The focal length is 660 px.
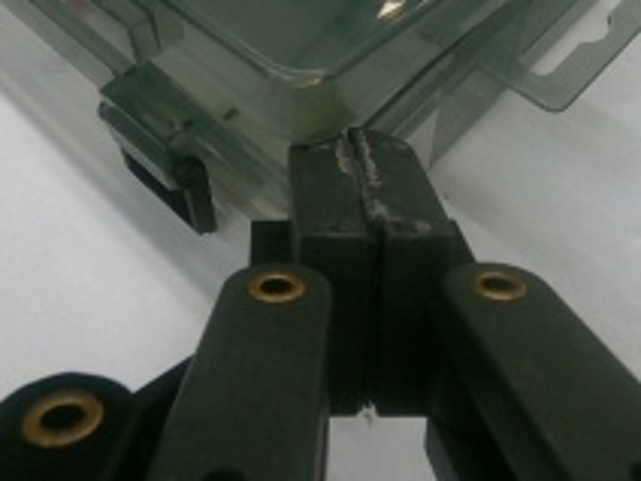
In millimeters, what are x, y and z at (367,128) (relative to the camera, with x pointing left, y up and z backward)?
(-7, 17, -99)

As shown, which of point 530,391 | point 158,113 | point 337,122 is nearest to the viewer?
point 530,391

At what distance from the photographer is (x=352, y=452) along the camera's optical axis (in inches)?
4.90

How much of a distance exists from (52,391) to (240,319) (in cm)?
1.9

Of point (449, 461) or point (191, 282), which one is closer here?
point (449, 461)

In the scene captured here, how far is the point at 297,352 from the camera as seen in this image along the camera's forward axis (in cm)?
6.5

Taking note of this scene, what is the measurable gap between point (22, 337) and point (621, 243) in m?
0.128

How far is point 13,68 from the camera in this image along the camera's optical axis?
0.567 feet

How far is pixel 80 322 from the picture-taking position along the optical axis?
0.456 feet

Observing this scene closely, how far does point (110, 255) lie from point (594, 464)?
116 mm

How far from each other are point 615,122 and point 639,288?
0.042m

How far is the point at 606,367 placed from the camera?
0.063 m

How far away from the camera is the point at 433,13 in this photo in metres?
0.108

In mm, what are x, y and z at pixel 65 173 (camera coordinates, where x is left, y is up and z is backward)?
(62, 16, -156)

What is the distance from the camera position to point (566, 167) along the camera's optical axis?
0.491ft

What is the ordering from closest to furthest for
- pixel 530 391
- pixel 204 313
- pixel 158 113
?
pixel 530 391, pixel 158 113, pixel 204 313

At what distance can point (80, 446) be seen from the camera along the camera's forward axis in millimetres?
57

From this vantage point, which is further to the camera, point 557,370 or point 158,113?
point 158,113

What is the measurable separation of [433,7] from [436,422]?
6.6cm

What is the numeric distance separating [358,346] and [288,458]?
0.031 meters

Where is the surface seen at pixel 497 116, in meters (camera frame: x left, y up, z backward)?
(-0.042, 0.030, -0.157)

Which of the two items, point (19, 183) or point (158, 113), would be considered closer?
point (158, 113)

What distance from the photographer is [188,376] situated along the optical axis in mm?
61
